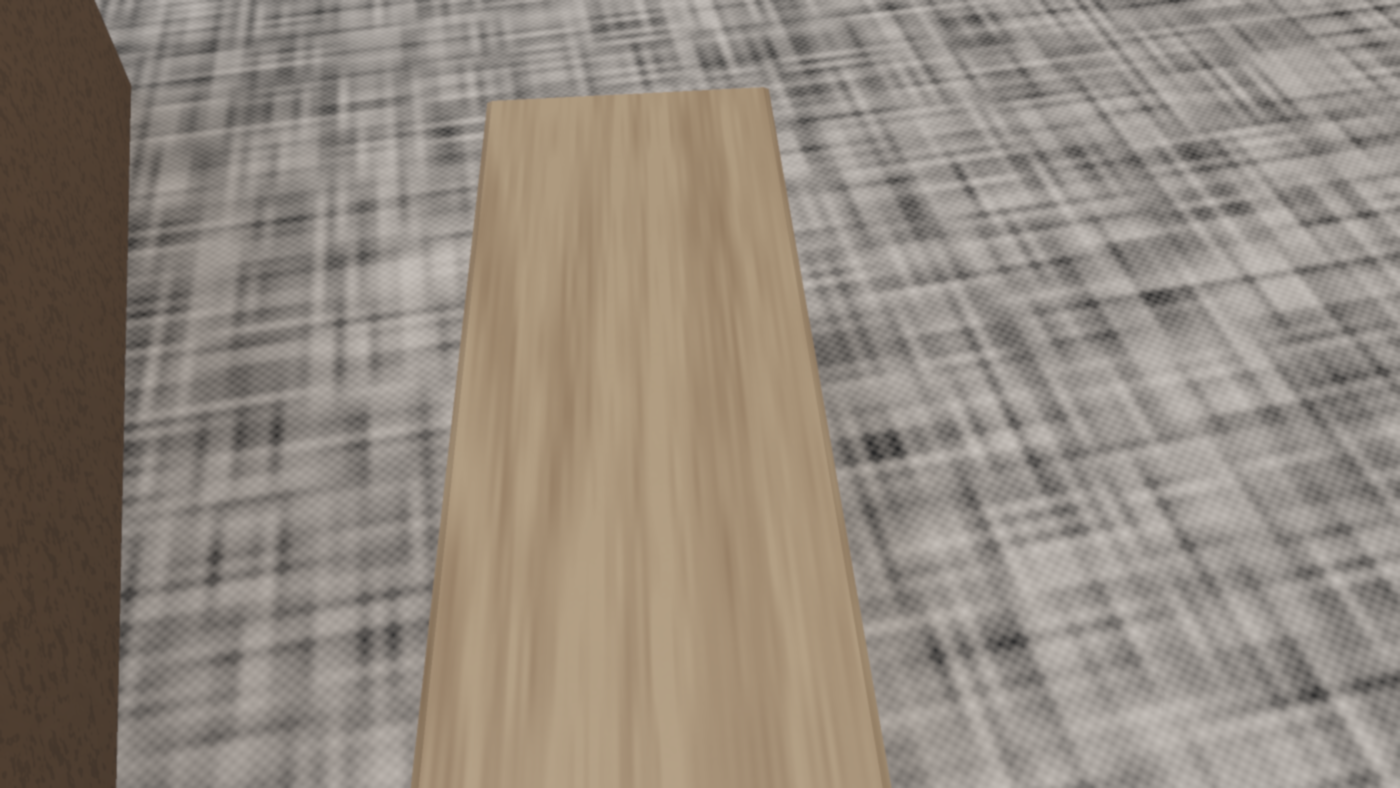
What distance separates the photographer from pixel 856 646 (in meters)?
0.152

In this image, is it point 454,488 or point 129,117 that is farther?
point 129,117

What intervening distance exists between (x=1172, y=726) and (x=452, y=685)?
0.147 m

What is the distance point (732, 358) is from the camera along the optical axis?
187 millimetres

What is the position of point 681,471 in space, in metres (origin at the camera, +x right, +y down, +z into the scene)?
(-0.003, 0.011, 0.172)

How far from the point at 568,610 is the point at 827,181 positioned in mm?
217

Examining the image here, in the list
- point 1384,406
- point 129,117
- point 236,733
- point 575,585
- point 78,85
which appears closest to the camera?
point 575,585

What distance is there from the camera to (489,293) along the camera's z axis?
7.82 inches

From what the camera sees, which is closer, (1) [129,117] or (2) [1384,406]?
(2) [1384,406]

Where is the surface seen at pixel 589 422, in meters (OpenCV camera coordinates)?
(-0.017, 0.004, 0.179)

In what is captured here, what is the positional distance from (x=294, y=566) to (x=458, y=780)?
131 millimetres

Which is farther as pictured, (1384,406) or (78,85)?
(78,85)

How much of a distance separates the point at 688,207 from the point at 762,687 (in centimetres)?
9.6

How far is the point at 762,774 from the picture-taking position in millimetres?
140

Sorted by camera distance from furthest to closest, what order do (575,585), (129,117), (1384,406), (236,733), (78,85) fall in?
(129,117), (78,85), (1384,406), (236,733), (575,585)

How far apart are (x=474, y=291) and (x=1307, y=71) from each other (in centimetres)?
30.6

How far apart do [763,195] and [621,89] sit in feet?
0.591

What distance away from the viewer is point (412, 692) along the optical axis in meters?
0.236

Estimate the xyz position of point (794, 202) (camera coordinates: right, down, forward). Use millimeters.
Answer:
(27, -55, 339)

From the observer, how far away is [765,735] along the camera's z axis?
14.4cm

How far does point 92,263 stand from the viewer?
0.293m

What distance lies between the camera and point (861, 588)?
0.821ft

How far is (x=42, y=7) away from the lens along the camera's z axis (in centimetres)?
30.5
